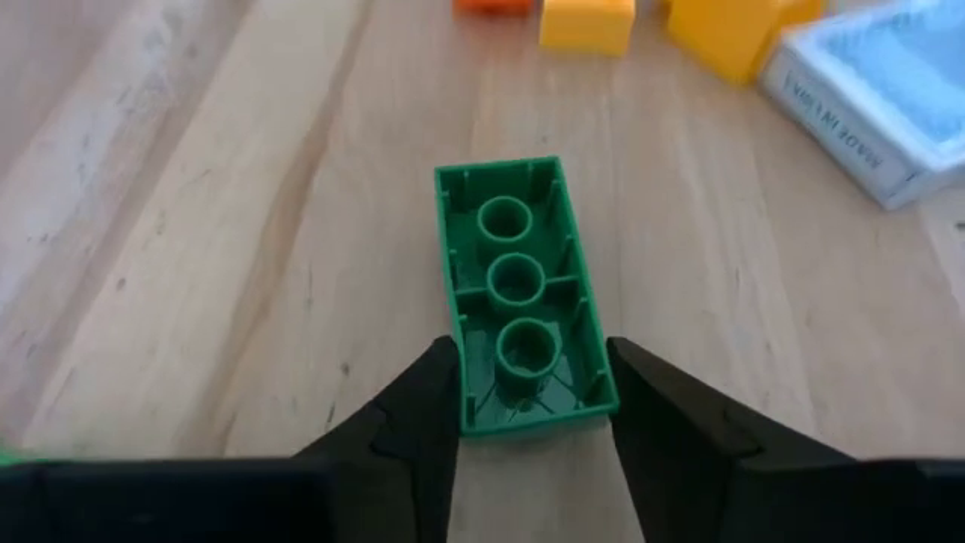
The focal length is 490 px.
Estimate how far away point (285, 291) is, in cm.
13.1
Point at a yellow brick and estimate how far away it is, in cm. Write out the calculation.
Location: (584, 24)
Edges: (542, 27), (631, 27)
Apparent size = 631 - 542 = 89 px
Physical size ≈ 3.1 cm
Distance = focal length · physical size / apparent size = 490 · 3.1 / 89 = 17.1 cm
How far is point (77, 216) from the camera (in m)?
0.142
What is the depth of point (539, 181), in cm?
12.3
